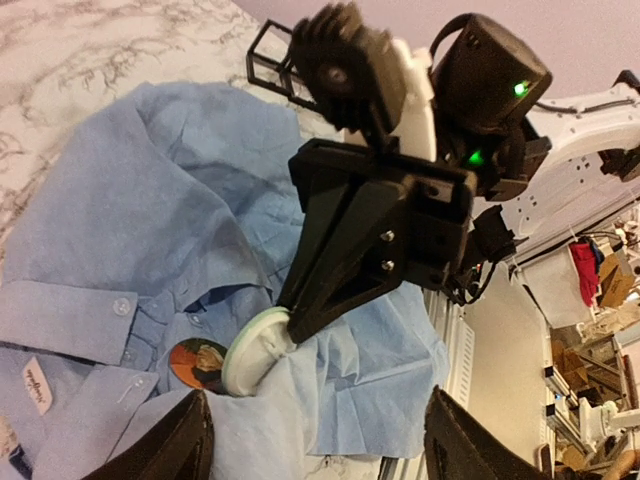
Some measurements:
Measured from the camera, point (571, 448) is 669 mm away.
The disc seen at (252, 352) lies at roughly 123 mm from the camera.
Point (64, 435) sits 146 mm from the camera.
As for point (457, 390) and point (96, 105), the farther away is point (457, 390).
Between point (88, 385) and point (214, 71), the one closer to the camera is point (88, 385).
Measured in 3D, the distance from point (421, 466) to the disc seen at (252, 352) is 350 mm.
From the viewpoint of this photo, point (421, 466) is 335 mm away.
